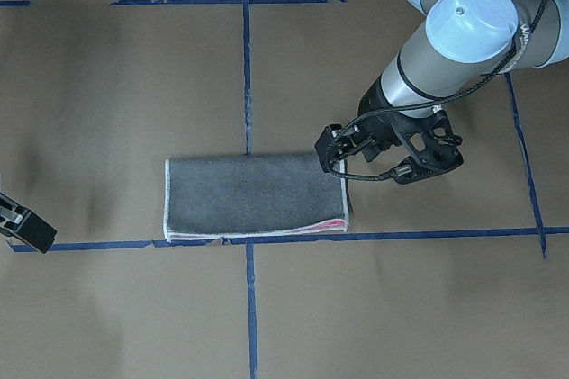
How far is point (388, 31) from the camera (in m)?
0.98
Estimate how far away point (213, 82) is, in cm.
92.9
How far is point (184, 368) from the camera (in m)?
0.77
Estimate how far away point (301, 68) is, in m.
0.95
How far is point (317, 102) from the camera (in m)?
0.93
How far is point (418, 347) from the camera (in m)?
0.79
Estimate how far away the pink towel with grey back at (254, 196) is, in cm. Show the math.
Actual size ≈ 25.0 cm
Edges: (163, 199), (346, 192)
Size in the image = sqrt((346 - 163)^2 + (199 - 192)^2) = 183 px
Focal length ≈ 620 px
Distance from the camera = focal length * actual size / size in the image = 620 * 25.0 / 183 = 84.7 cm
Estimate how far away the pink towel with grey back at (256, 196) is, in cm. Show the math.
Actual size ≈ 11.4 cm
Edges: (254, 156), (257, 236)
Size in the image = sqrt((257 - 254)^2 + (236 - 156)^2) = 80 px
Distance from the camera = focal length * actual size / size in the image = 620 * 11.4 / 80 = 88.3 cm
